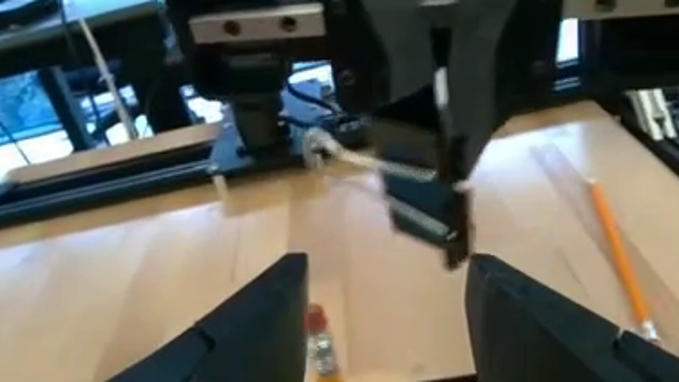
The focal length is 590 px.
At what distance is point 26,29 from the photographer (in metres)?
0.94

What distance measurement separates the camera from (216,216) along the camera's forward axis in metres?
0.59

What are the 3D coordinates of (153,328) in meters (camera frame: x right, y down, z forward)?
(-0.149, 0.109, 0.466)

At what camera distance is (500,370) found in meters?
0.09

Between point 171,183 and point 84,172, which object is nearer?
point 171,183

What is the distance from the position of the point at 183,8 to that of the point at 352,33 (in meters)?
0.06

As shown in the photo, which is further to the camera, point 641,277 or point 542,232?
point 542,232

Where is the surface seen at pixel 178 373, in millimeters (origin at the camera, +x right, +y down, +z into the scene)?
(-17, 20, 63)

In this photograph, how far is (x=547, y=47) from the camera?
18.4cm

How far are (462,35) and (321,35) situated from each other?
0.07 meters

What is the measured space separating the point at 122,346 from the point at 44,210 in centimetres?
29.9

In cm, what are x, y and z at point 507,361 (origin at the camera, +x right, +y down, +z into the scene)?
(2.5, 2.5, 8.8)

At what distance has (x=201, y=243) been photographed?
0.56 meters

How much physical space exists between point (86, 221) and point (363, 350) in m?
0.40

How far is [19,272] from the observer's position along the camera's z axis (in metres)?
0.59

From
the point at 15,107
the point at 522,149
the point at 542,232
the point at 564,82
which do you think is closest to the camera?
the point at 542,232

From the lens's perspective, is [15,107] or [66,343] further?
[15,107]

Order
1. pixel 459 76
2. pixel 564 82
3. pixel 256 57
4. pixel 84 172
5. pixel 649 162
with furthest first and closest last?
1. pixel 84 172
2. pixel 564 82
3. pixel 649 162
4. pixel 256 57
5. pixel 459 76

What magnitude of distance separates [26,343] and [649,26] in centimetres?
49.9

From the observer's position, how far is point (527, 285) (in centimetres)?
8.9

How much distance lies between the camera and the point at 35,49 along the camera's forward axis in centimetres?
93.4

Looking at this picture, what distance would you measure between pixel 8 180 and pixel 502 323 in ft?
2.71

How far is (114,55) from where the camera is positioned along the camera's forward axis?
3.028 ft
